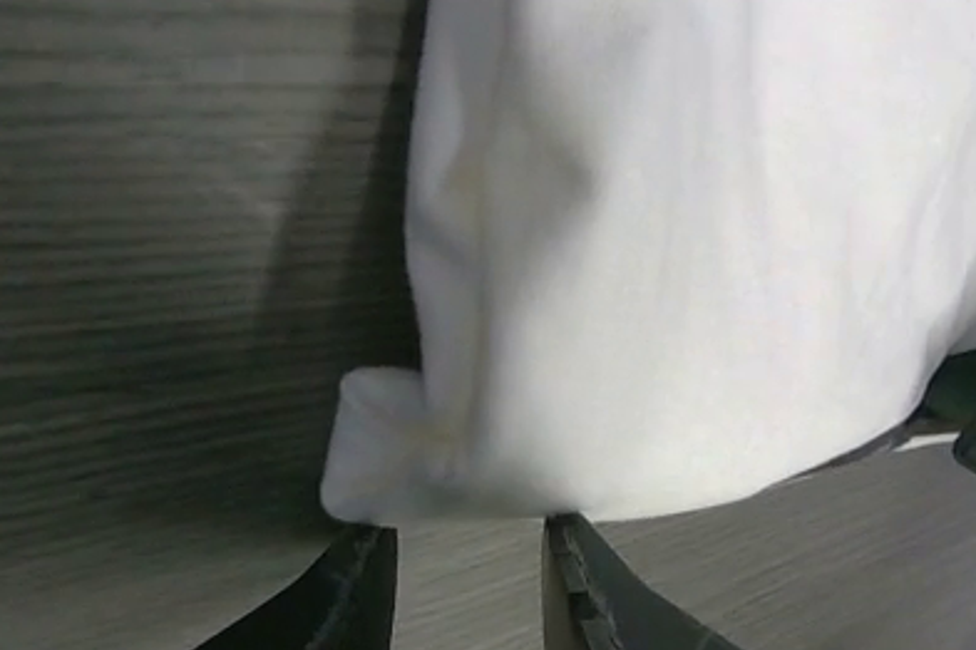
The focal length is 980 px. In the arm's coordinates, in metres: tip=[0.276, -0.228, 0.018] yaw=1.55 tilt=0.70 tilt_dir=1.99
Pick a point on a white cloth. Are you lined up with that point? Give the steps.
White cloth: at (813, 100)
Spot straight below the gripper: (469, 524)
Gap right in the image ≈ 0.068 m
Gap up in the image ≈ 0.052 m
Image right, in the arm's axes = (cos(yaw), sin(yaw)) = (cos(1.55), sin(1.55)) = (0.021, 1.000)
Image up, in the arm's axes = (-sin(yaw), cos(yaw)) = (-1.000, 0.021)
Move = gap right × image right + gap up × image up = 0.068 × (0.021, 1.000) + 0.052 × (-1.000, 0.021) = (-0.051, 0.069) m
Target = tip + move = (0.276, -0.228) + (-0.051, 0.069) = (0.225, -0.159) m
Distance to move = √((-0.051)² + 0.069²) = 0.086 m
Lined up (within 0.02 m)? 0.086 ≥ 0.02, so no
